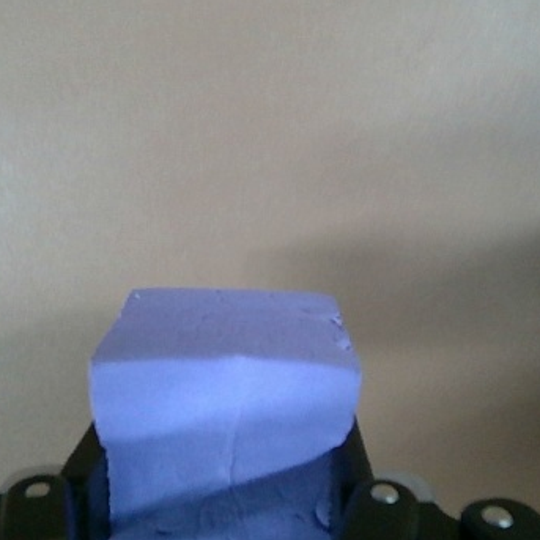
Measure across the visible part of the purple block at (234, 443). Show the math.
Real size ≈ 5.1 cm
Edges: (104, 443), (339, 443)
Size in the image = 339 - 104 = 235 px
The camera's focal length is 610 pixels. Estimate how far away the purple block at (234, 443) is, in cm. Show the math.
Distance = focal length × real size / size in the image = 610 × 5.1 / 235 = 13.2 cm
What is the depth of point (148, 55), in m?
0.28
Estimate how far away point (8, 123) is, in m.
0.28
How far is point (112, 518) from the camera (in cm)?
13.5
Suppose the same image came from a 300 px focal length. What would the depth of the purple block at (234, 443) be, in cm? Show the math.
Distance = focal length × real size / size in the image = 300 × 5.1 / 235 = 6.5 cm
